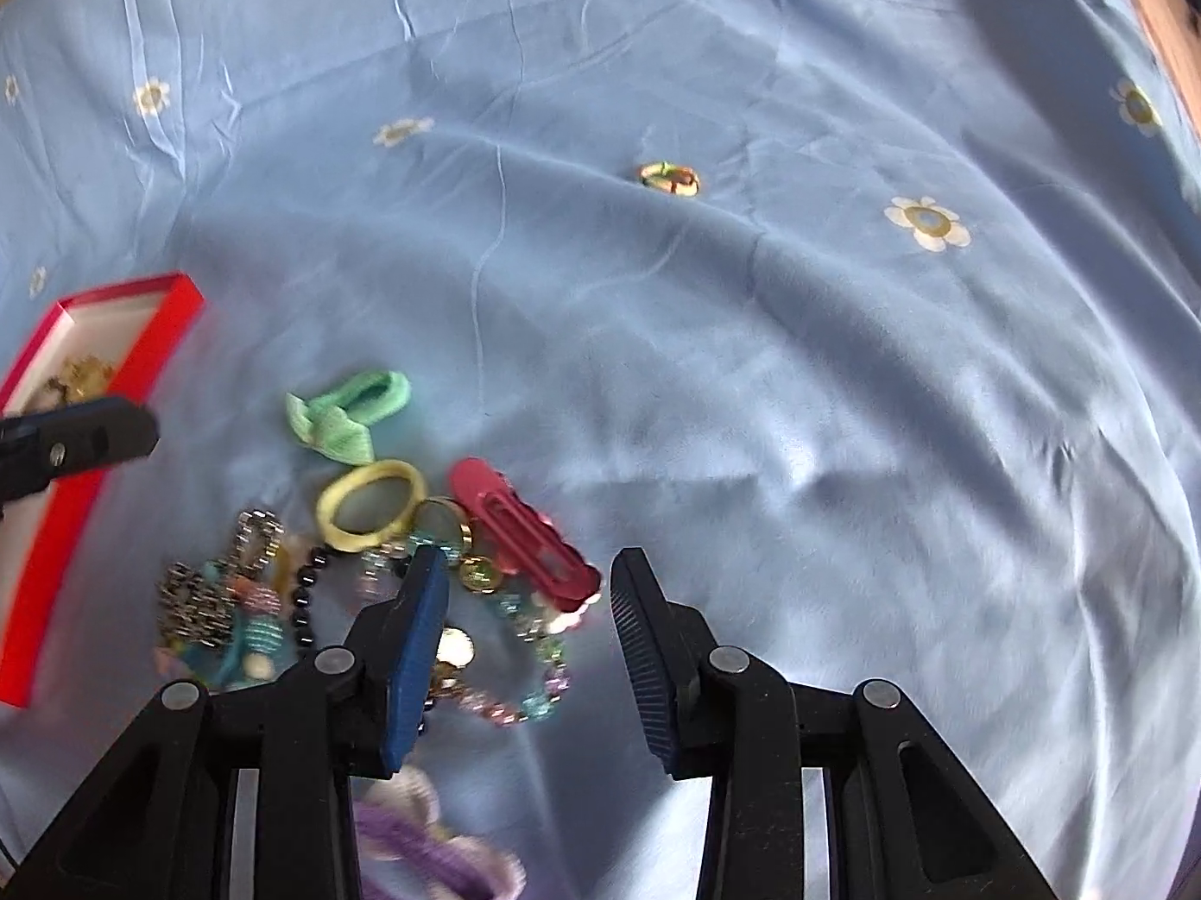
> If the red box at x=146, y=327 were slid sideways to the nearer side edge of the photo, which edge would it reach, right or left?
left
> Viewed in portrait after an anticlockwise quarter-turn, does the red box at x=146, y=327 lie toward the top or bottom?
bottom
